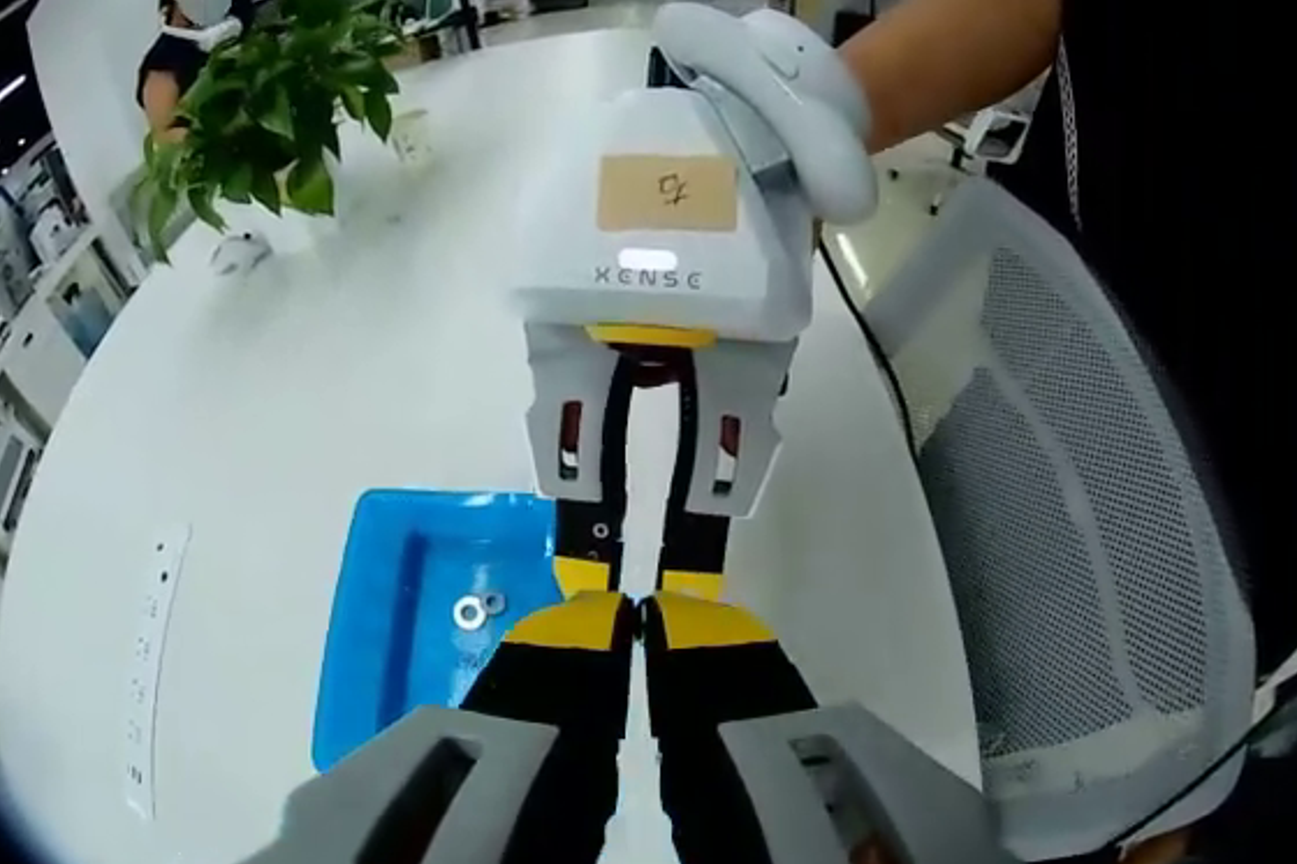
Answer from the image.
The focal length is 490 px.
the tan sticker seen at x=649, y=191 vs the blue container seen at x=427, y=550, which is further away
=> the blue container
Need the tan sticker seen at x=649, y=191's length.
=> 2.6 cm
Estimate how far from the lens the washer seen at x=469, y=612 is.
=> 24.2 cm
